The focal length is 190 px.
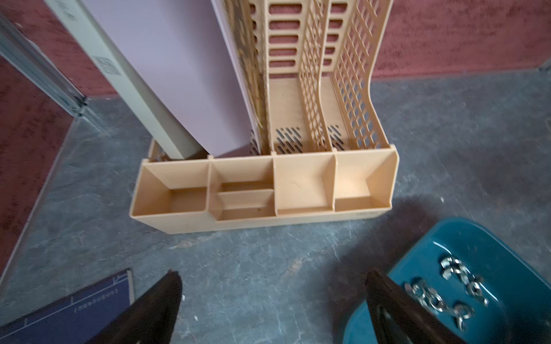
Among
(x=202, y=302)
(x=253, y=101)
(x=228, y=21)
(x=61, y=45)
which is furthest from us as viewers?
(x=61, y=45)

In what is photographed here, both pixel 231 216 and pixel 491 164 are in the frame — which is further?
pixel 491 164

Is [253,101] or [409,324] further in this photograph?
[253,101]

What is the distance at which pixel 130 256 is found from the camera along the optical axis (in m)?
0.278

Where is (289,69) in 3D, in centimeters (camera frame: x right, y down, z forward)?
(3.7, -21.0, 43.1)

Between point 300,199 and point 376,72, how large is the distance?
378 millimetres

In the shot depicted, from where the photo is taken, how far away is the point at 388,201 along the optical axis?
0.908 feet

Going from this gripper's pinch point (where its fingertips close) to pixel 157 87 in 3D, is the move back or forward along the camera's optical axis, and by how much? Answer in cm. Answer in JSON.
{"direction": "forward", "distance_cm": 7.4}

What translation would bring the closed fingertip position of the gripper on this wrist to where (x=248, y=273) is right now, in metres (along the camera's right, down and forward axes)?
(-0.035, 0.086, 0.179)

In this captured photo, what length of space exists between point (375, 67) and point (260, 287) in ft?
1.654

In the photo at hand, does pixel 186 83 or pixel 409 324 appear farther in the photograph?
pixel 186 83

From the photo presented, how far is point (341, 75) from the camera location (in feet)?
1.323

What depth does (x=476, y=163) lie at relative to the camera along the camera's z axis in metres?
0.359

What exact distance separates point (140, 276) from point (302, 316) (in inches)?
8.88

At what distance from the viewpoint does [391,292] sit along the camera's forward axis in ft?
0.251

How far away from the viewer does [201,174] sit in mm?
269

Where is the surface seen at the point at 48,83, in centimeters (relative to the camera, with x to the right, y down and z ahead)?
(-44.6, -16.1, 38.2)

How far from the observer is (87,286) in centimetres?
26.0

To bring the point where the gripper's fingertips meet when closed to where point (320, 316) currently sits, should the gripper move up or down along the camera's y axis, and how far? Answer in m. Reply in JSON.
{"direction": "down", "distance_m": 0.130}

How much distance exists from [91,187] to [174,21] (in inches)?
12.66

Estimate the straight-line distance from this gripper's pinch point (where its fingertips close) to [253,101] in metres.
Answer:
0.170

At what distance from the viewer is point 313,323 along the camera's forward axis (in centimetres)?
25.0

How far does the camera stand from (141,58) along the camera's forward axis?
15.0 cm

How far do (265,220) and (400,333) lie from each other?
205mm

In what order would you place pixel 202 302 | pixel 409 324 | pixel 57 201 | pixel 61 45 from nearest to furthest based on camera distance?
1. pixel 409 324
2. pixel 202 302
3. pixel 57 201
4. pixel 61 45

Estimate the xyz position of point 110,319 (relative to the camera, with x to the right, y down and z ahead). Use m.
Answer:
(-0.203, 0.175, 0.241)

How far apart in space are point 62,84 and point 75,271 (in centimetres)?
36.4
